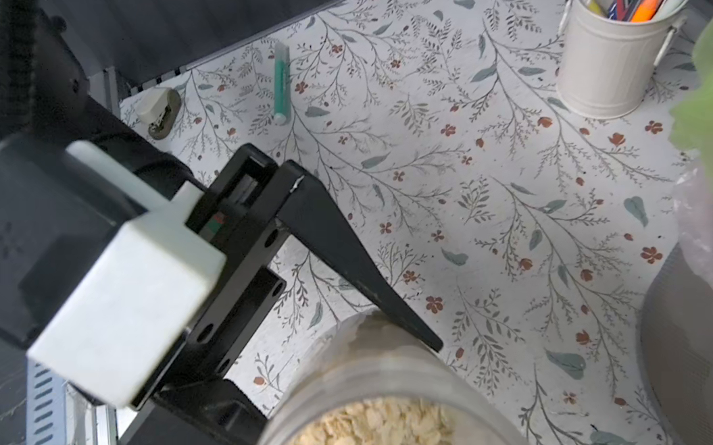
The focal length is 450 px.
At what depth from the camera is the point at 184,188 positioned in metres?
0.172

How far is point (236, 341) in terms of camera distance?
0.201 meters

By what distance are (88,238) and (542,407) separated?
36.6cm

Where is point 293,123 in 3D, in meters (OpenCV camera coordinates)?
(-0.077, -0.114, 0.574)

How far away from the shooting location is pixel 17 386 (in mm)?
472

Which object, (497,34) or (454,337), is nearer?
(454,337)

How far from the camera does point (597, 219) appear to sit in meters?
0.426

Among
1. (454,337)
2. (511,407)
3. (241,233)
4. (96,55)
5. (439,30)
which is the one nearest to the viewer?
(241,233)

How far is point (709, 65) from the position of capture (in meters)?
0.205

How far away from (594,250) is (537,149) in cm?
12.2

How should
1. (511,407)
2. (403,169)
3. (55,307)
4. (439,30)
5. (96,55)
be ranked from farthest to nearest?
(96,55), (439,30), (403,169), (511,407), (55,307)

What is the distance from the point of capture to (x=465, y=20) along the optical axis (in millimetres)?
600

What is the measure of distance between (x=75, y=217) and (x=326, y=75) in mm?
549

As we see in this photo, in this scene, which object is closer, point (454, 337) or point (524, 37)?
point (454, 337)

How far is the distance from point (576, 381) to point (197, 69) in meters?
0.602

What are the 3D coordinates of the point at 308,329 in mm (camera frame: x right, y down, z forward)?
(-45, 95, 435)

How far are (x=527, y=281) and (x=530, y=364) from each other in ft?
0.238

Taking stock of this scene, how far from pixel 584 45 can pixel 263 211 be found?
1.277ft

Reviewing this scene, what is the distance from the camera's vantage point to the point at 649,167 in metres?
0.439

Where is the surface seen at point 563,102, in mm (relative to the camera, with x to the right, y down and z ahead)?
(231, -124, 495)

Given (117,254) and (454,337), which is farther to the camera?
(454,337)

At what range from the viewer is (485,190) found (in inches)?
18.48

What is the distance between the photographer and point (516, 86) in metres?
0.528
